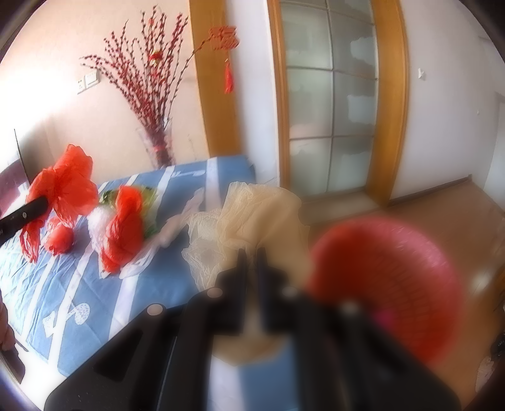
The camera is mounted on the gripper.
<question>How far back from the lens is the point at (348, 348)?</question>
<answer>1.9 inches</answer>
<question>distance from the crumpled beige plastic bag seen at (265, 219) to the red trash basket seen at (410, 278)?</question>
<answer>14.5 inches</answer>
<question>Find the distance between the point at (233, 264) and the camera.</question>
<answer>4.5 inches</answer>
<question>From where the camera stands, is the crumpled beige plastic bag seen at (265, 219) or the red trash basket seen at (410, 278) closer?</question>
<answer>the crumpled beige plastic bag</answer>
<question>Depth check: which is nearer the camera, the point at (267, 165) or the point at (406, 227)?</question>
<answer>the point at (406, 227)</answer>
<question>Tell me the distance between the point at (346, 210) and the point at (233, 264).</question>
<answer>62.0 inches</answer>
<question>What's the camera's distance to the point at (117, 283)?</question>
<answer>8.6 inches</answer>
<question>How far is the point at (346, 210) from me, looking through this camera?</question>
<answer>58.1 inches</answer>
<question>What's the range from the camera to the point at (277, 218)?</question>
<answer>5.0 inches</answer>
